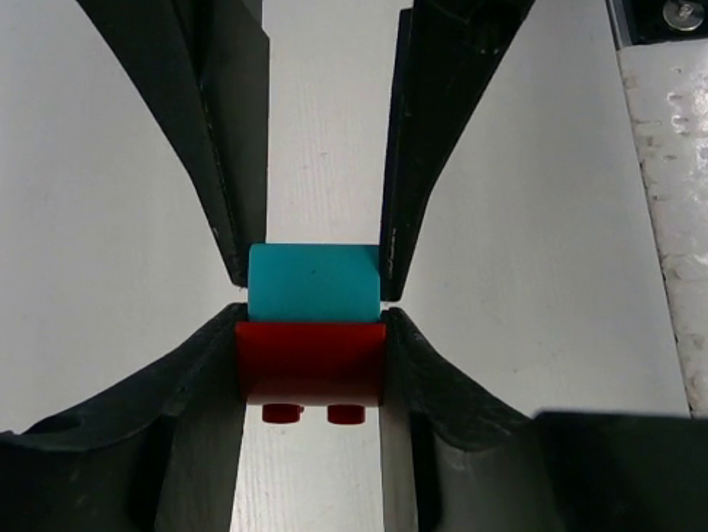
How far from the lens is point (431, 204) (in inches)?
15.81

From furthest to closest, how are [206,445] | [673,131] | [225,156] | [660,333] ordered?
1. [673,131]
2. [660,333]
3. [225,156]
4. [206,445]

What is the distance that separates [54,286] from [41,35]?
205mm

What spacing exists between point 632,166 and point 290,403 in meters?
0.360

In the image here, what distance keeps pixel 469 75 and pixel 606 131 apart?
1.173 feet

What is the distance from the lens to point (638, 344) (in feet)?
1.245

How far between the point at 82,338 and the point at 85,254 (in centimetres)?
6.0

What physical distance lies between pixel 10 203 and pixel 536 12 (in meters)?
0.419

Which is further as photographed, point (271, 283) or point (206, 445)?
point (271, 283)

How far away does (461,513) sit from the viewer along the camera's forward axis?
57 mm

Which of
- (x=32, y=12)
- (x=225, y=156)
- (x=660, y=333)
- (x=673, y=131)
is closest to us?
(x=225, y=156)

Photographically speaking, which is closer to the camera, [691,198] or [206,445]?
[206,445]

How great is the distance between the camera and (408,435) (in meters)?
0.081

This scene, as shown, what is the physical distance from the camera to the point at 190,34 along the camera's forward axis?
0.094m

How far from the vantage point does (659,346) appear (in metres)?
0.379

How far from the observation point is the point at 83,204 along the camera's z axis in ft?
1.337

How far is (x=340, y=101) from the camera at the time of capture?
16.45 inches

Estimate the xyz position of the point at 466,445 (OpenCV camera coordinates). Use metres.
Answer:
(0.012, 0.020, 0.063)

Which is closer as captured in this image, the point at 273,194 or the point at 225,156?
the point at 225,156

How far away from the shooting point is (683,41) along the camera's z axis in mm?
419

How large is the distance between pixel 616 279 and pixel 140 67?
0.363 m

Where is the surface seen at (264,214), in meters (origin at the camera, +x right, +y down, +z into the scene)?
(-0.023, -0.013, 0.148)

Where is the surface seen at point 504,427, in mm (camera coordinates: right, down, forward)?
(20, 21, 75)
